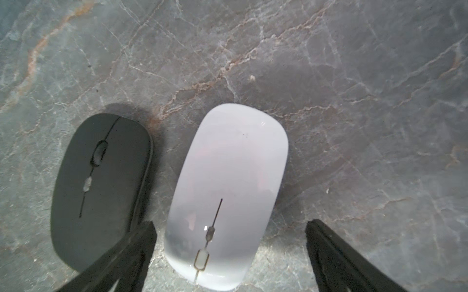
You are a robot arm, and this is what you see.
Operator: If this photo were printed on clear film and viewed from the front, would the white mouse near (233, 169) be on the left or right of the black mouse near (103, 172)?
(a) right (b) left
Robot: a
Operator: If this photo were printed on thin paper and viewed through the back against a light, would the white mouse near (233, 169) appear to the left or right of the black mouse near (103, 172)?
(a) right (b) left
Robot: b
